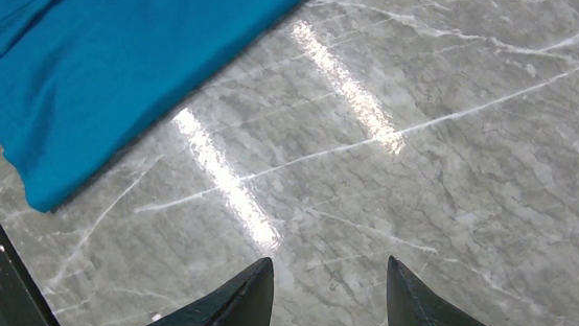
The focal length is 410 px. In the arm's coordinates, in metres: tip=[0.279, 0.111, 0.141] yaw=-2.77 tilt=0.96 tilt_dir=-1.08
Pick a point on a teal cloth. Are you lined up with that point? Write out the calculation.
Teal cloth: pixel (102, 55)
Where the gripper would land, going straight down: (369, 260)
Error right in the image: about -0.208 m
Error up in the image: about 0.158 m
Image right, in the arm's axes = (cos(yaw), sin(yaw)) = (cos(-2.77), sin(-2.77)) = (-0.932, -0.363)
Image up, in the arm's axes = (-sin(yaw), cos(yaw)) = (0.363, -0.932)
Move = error right * image right + error up * image up = -0.208 * (-0.932, -0.363) + 0.158 * (0.363, -0.932) = (0.251, -0.072) m
Goal = tip + move = (0.279, 0.111) + (0.251, -0.072) = (0.530, 0.039) m
Length of the move = sqrt(0.251^2 + (-0.072)^2) = 0.261 m
Lined up (within 0.02 m)? 0.261 >= 0.02, so no
